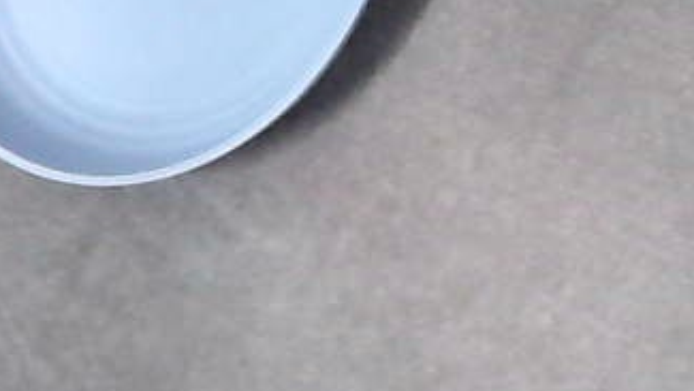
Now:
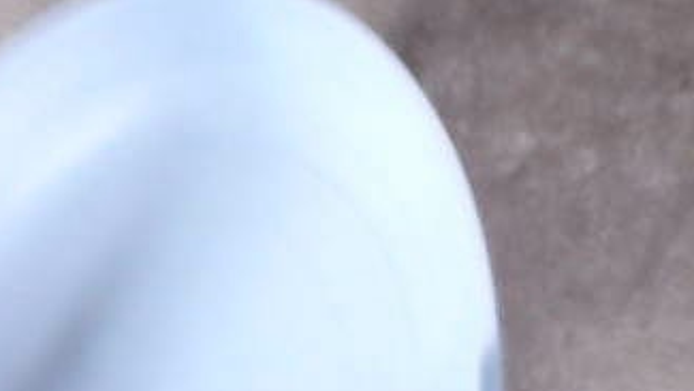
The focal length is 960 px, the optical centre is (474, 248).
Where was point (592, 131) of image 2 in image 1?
out of view
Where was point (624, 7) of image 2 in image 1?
out of view
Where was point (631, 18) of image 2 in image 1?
out of view
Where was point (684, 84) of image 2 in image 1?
out of view
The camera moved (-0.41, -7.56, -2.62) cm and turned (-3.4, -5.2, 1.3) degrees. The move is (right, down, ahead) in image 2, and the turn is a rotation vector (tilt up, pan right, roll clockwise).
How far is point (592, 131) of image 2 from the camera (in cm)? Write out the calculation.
Same point in image 1: out of view, so can't triangulate
Depth by eye: about 31.7 cm
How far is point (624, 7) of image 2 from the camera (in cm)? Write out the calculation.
Same point in image 1: out of view, so can't triangulate
Depth by eye: about 31.1 cm
